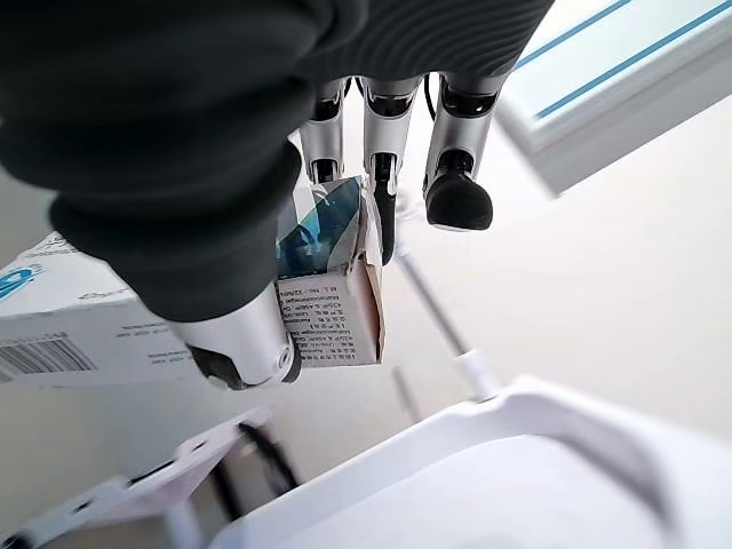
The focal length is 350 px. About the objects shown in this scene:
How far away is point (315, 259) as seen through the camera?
0.253ft

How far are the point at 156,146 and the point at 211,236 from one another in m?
0.011

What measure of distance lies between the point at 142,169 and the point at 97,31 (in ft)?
0.038

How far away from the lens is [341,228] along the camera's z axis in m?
0.082

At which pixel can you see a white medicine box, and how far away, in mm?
[333,315], 80 mm

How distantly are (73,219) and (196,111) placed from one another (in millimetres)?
21

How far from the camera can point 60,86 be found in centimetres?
3.2

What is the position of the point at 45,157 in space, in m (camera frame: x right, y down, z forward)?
(-0.032, -0.012, 0.035)

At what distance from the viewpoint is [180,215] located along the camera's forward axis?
4.1cm

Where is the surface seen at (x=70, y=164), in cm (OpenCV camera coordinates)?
(-2.9, -1.1, 3.5)

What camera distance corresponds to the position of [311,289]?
76 mm

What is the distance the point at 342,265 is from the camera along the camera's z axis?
74 mm

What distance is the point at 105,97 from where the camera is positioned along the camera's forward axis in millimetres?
33

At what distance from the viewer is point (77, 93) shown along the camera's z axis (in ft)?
0.106
